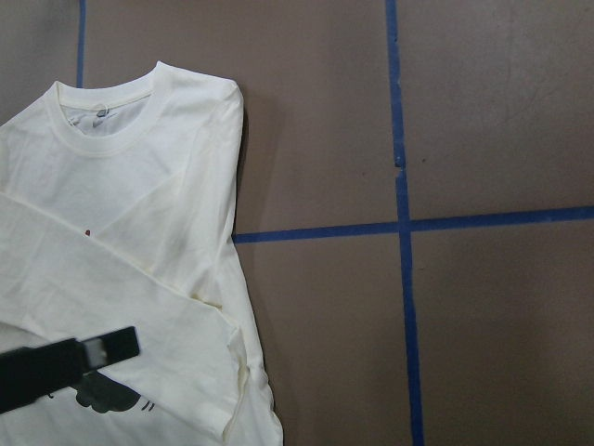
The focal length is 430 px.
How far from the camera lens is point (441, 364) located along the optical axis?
352mm

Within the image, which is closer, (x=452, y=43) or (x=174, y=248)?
(x=452, y=43)

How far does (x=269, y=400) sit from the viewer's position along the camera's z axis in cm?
39.8

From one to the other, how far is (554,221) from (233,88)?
0.31 metres

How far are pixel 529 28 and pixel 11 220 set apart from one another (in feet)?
2.06

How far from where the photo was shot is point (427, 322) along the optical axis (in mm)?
360

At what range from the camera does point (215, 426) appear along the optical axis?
418 mm

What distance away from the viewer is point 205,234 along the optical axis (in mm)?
433

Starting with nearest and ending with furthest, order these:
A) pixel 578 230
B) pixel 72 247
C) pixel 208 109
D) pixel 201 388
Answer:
pixel 578 230 < pixel 201 388 < pixel 208 109 < pixel 72 247

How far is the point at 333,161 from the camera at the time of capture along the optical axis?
409 millimetres

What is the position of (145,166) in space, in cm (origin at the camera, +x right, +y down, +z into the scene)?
(-17.6, -6.3, 49.5)

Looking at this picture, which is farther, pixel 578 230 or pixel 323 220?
pixel 323 220

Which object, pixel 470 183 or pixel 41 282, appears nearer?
pixel 470 183

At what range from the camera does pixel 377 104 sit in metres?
0.40

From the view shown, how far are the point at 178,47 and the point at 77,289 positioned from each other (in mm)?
307

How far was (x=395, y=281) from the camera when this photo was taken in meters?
0.37

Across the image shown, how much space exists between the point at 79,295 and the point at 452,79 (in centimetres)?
46.5

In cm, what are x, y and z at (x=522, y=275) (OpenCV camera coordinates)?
(17.6, 4.2, 33.8)

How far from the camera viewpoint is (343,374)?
1.250 ft

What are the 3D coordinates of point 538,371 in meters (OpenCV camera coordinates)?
(0.183, 0.114, 0.326)

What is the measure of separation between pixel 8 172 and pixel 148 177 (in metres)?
0.24

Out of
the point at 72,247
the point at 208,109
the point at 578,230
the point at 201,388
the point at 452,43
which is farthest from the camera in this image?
the point at 72,247

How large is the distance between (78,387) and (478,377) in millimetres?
427
